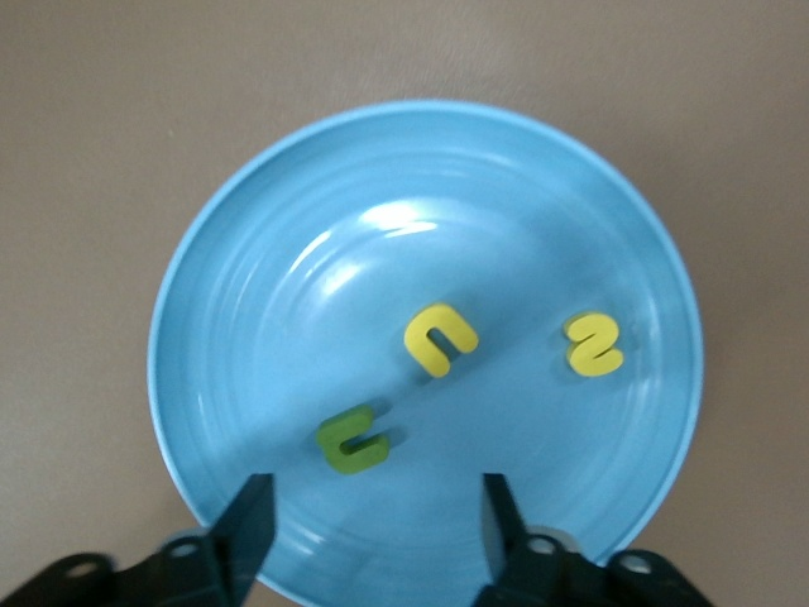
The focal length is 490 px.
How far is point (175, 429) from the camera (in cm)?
18.1
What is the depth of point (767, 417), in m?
0.203
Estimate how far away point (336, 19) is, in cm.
17.2
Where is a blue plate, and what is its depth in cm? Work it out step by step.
Location: (253, 253)
Endpoints: (148, 354), (702, 354)
Size in pixels = 702 − 148 = 554 px
Actual size ≈ 19.6 cm
Depth = focal length × actual size ÷ size in pixels = 490 × 19.6 ÷ 554 = 17.3 cm
